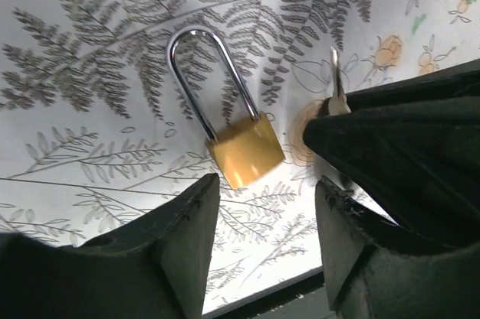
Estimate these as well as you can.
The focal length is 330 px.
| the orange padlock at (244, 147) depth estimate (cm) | 14.2 |
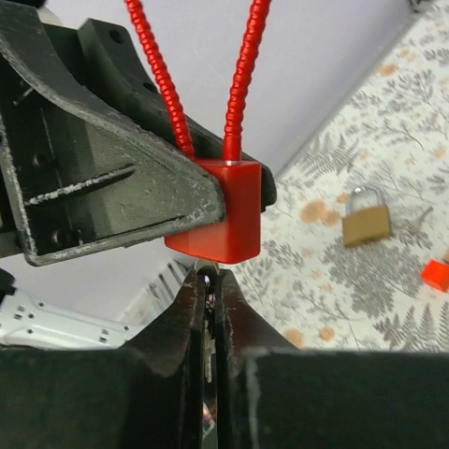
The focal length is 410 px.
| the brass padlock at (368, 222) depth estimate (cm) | 56.6 |
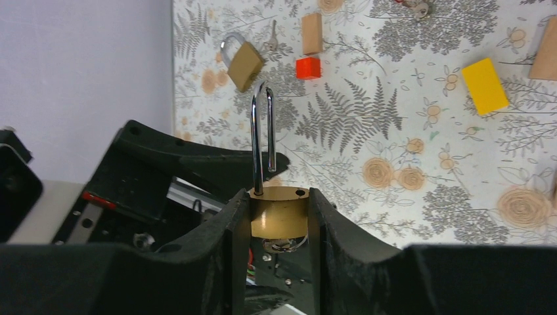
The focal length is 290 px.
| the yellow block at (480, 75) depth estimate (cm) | 27.2 |
